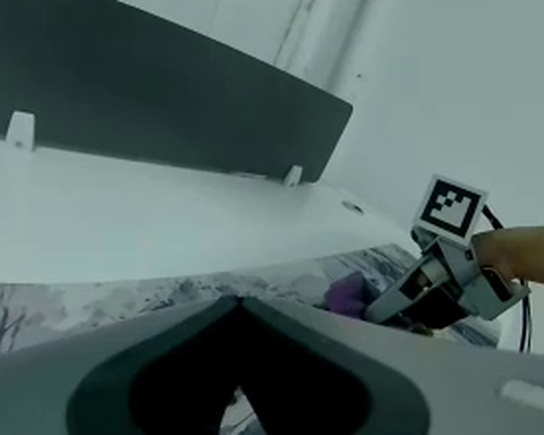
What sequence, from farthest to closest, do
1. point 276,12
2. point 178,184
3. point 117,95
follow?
point 276,12, point 178,184, point 117,95

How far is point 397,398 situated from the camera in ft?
0.192

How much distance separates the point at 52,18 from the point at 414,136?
90.5 centimetres

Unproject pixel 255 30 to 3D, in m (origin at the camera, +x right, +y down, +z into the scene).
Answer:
(-0.031, -0.427, 0.592)

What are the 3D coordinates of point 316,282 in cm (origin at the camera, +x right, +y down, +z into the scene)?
(6.3, 9.2, 42.6)

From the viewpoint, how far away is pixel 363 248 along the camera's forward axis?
0.611 metres

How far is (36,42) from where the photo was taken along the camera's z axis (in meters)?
0.278

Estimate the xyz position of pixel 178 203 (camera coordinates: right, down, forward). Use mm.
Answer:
(-144, -19, 444)

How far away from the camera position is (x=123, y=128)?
436mm

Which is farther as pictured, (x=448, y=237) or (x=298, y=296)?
(x=298, y=296)

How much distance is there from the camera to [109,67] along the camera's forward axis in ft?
1.185

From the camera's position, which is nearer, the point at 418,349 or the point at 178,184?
the point at 418,349

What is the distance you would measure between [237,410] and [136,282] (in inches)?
5.84

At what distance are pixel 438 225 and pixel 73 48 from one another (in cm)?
51.5

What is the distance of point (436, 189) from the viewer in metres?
0.318

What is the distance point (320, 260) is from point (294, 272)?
0.249 ft

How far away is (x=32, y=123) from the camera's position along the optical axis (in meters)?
0.336

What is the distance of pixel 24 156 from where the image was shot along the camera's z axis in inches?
13.36

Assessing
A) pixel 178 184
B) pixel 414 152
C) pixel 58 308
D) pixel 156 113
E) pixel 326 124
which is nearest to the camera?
pixel 58 308

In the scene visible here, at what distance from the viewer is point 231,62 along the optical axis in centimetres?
47.1

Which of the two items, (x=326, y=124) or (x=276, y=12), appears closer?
(x=276, y=12)

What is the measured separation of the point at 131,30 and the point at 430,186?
1.484 ft

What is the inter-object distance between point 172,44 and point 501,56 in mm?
837
